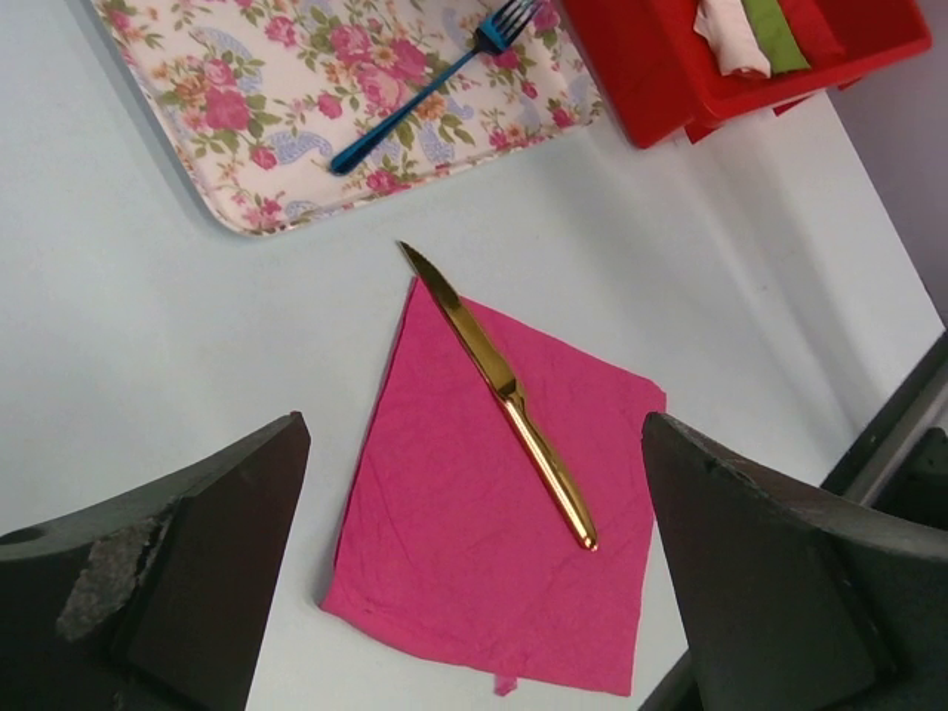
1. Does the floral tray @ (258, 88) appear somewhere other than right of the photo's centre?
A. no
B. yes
B. yes
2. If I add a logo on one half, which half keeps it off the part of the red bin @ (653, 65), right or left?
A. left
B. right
A. left
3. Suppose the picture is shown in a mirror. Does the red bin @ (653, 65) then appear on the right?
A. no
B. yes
A. no
